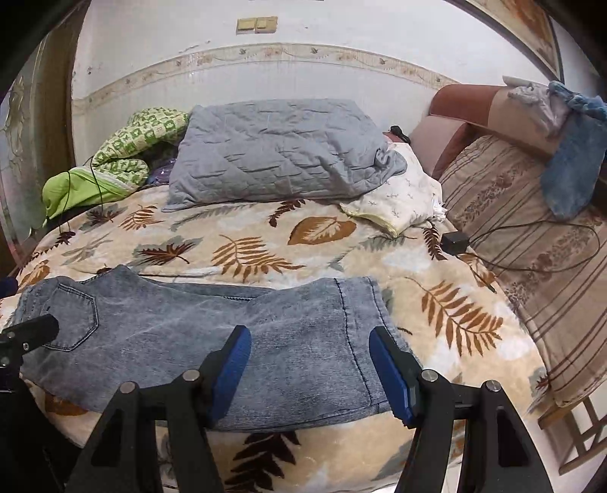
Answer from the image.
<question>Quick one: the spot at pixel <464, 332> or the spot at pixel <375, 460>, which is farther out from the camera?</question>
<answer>spot at pixel <464, 332></answer>
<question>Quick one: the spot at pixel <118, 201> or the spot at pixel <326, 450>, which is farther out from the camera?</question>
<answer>spot at pixel <118, 201></answer>
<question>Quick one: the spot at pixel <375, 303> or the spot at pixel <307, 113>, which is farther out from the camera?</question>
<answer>spot at pixel <307, 113></answer>
